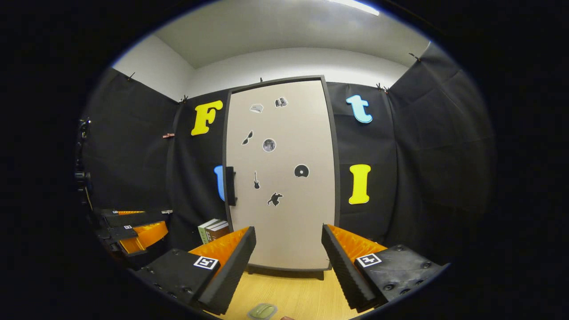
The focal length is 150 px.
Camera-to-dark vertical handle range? Approximately 18.0 inches
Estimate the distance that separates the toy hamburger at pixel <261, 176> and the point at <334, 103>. I don't see a toy hamburger.
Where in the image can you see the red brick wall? I don't see the red brick wall anywhere in the frame.
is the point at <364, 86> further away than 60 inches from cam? No
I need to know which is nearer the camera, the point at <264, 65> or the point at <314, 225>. The point at <314, 225>
